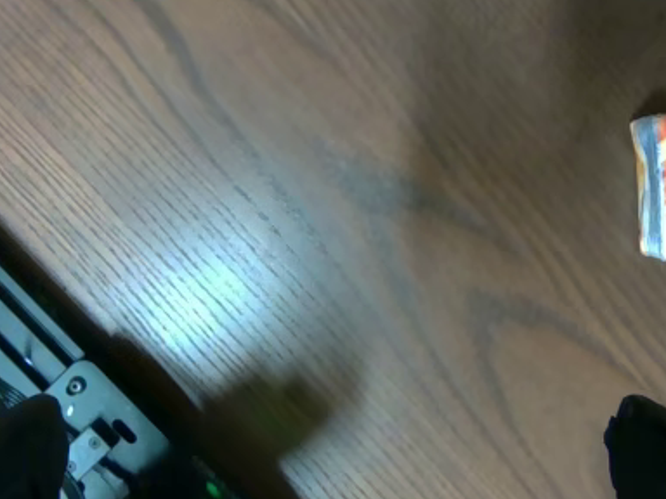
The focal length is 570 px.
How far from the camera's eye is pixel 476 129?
0.997 ft

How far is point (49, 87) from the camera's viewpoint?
313 millimetres

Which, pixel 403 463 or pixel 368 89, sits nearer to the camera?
pixel 368 89

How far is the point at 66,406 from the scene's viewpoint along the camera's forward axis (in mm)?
299

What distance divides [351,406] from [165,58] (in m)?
0.22

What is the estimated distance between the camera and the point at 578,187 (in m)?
0.30

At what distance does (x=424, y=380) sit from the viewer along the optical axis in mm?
320

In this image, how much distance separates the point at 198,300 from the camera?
321 millimetres

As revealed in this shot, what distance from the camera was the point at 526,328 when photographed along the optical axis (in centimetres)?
31.4

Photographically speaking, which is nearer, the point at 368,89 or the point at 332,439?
the point at 368,89

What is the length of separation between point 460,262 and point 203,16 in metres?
0.20

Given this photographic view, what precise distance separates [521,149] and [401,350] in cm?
12.9

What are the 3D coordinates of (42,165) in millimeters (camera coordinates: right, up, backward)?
(-166, 48, -318)

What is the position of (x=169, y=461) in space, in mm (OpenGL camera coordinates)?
(-87, -113, -302)

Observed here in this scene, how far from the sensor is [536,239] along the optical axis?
30.9 cm

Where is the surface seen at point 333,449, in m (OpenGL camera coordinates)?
(0.000, -0.115, -0.327)

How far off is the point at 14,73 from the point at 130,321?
155 mm

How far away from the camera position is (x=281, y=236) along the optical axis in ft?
1.03

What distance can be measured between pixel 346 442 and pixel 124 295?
15.3cm

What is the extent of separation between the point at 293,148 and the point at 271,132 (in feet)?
0.05
